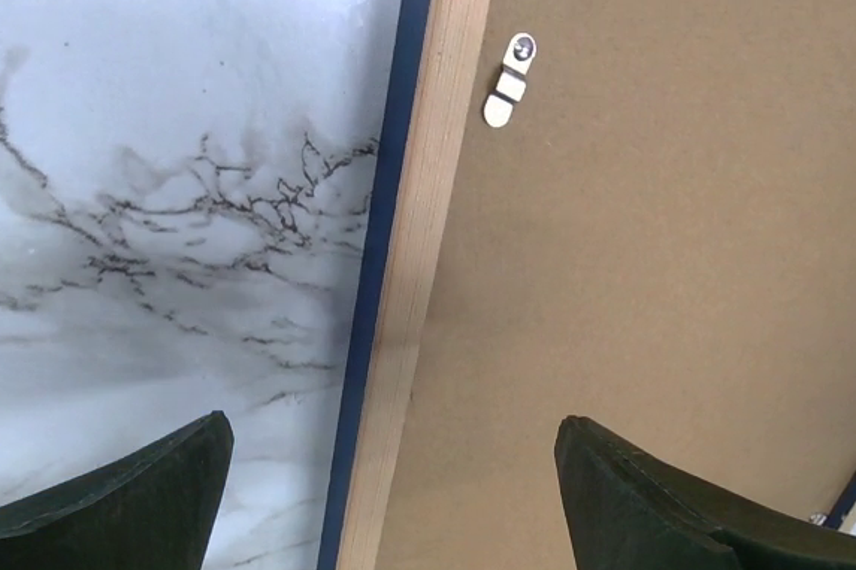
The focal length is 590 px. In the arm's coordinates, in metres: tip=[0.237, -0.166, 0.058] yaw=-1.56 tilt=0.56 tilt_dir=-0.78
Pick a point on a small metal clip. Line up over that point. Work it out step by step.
Small metal clip: at (522, 51)
Spot straight below the gripper: (359, 379)
Error right in the picture ≈ 0.052 m
Error up in the picture ≈ 0.086 m
Picture right, in the arm's axes = (cos(yaw), sin(yaw)) = (cos(-1.56), sin(-1.56)) = (0.011, -1.000)
Picture up, in the arm's axes = (-sin(yaw), cos(yaw)) = (1.000, 0.011)
Move = error right · picture right + error up · picture up = 0.052 · (0.011, -1.000) + 0.086 · (1.000, 0.011) = (0.087, -0.051) m
Goal = tip + move = (0.237, -0.166) + (0.087, -0.051) = (0.324, -0.217) m
Length of the move = √(0.087² + (-0.051)²) = 0.101 m
Lined up before the move (within 0.02 m)? 0.101 ≥ 0.02, so no
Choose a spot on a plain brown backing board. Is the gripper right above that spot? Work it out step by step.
Plain brown backing board: at (667, 252)
Spot straight below the gripper: (359, 379)
Error right in the picture ≈ 0.117 m
Error up in the picture ≈ 0.023 m
Picture right, in the arm's axes = (cos(yaw), sin(yaw)) = (cos(-1.56), sin(-1.56)) = (0.011, -1.000)
Picture up, in the arm's axes = (-sin(yaw), cos(yaw)) = (1.000, 0.011)
Move = error right · picture right + error up · picture up = 0.117 · (0.011, -1.000) + 0.023 · (1.000, 0.011) = (0.024, -0.117) m
Goal = tip + move = (0.237, -0.166) + (0.024, -0.117) = (0.261, -0.283) m
Length of the move = √(0.024² + (-0.117)²) = 0.119 m
Lined up (within 0.02 m)? 0.119 ≥ 0.02, so no
